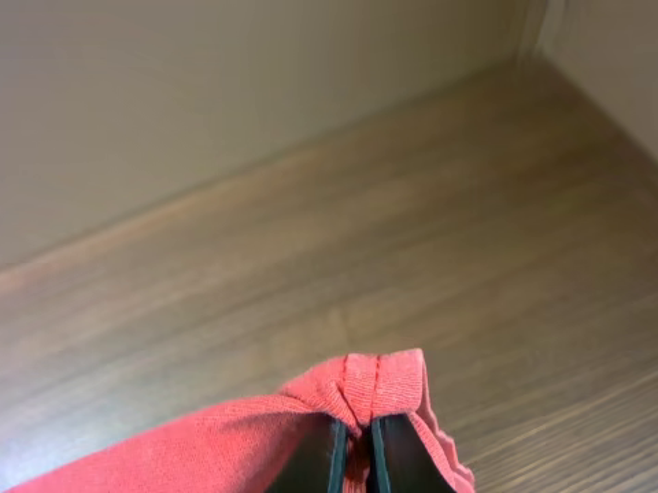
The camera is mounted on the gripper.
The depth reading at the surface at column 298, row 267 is 60.9 centimeters.
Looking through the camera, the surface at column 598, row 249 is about 52.9 centimeters away.
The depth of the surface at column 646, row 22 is 52.7 centimeters.
